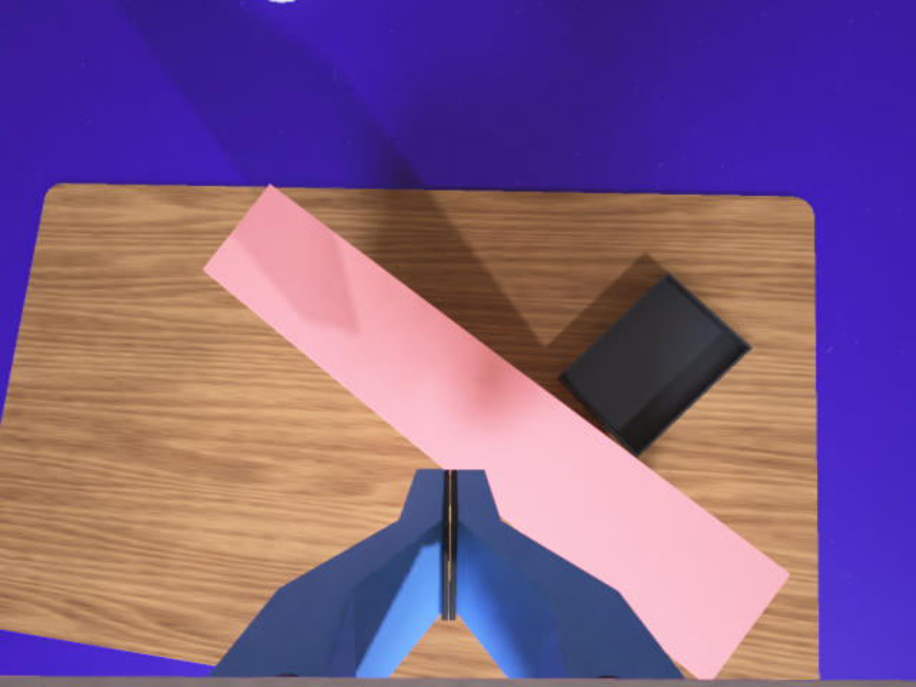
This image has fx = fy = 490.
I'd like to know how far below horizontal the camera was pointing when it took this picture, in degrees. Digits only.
79

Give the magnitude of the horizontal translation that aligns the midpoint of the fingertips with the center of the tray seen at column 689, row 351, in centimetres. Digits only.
11

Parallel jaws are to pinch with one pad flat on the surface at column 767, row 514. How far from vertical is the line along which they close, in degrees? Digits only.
0

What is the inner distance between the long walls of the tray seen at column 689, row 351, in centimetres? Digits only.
6

